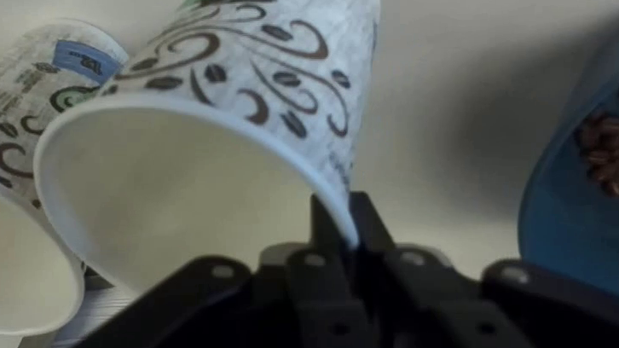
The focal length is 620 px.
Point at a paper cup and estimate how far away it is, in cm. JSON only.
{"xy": [182, 165], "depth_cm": 20.1}
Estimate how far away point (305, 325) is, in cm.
9.9
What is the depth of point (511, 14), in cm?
24.0
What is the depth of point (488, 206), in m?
0.306
